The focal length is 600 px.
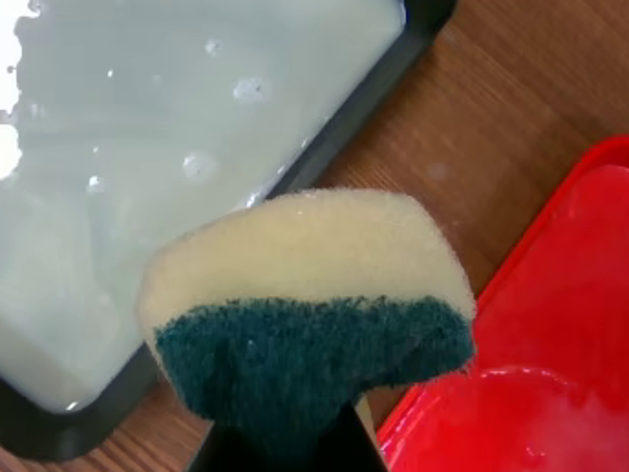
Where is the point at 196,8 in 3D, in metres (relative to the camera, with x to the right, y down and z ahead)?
(-0.055, -0.105, 0.266)

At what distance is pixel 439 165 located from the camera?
0.30 m

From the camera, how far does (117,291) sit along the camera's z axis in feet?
0.82

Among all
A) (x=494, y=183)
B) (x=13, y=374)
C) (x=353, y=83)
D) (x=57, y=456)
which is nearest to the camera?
(x=57, y=456)

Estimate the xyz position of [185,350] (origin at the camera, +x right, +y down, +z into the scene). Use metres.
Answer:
(-0.016, 0.014, 0.075)

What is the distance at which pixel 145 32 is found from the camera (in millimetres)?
259

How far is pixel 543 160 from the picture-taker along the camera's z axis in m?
0.32

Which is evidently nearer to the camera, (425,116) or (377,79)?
(377,79)

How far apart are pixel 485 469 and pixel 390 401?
6.2 centimetres

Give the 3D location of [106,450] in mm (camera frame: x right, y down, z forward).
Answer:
(-87, 90, 251)

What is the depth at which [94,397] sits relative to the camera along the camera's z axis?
0.809ft

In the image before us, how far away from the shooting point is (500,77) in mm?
316

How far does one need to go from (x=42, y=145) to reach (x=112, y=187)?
1.32 inches

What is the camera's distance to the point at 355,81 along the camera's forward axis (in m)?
0.29

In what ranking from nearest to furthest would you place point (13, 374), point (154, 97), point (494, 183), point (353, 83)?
point (13, 374) → point (154, 97) → point (353, 83) → point (494, 183)

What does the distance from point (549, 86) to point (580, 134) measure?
3.2 cm

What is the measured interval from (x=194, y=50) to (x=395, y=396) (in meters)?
0.19

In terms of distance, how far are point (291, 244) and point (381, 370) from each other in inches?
0.79

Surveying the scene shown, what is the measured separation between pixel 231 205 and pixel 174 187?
1.04 inches

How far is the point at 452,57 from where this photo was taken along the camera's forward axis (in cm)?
30.8

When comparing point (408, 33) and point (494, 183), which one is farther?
point (494, 183)

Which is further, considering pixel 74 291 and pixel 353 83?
pixel 353 83

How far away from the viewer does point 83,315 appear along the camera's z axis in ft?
0.81
